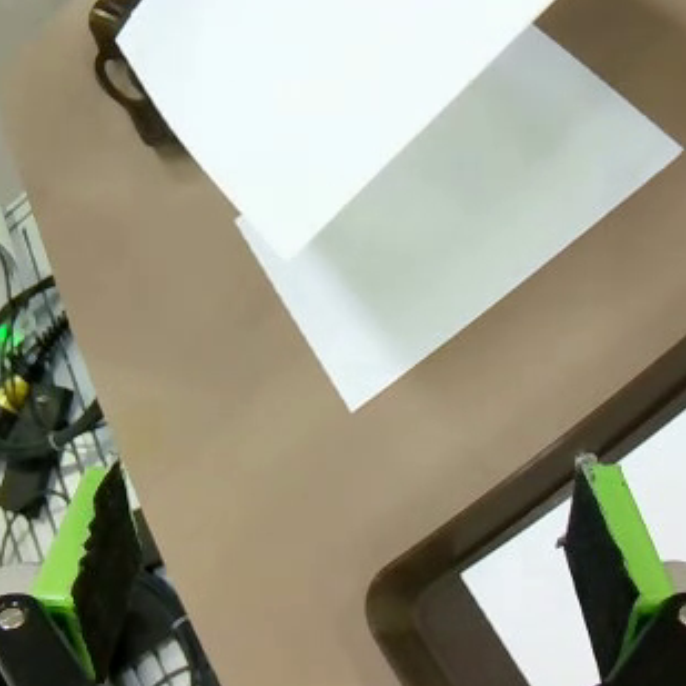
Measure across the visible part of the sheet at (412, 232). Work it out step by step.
True size ≈ 29.4 cm
Endpoints: (293, 318), (611, 91)
Size in pixels = √((611 − 293)² + (318 − 91)²) = 391 px
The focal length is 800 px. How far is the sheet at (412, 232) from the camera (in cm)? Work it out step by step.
Distance from the camera = focal length × true size / size in pixels = 800 × 29.4 / 391 = 60.2 cm
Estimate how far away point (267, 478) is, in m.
0.549
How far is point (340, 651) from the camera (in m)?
0.469
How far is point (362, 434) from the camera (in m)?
0.534
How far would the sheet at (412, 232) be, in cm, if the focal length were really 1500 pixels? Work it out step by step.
Distance from the camera = focal length × true size / size in pixels = 1500 × 29.4 / 391 = 112.8 cm
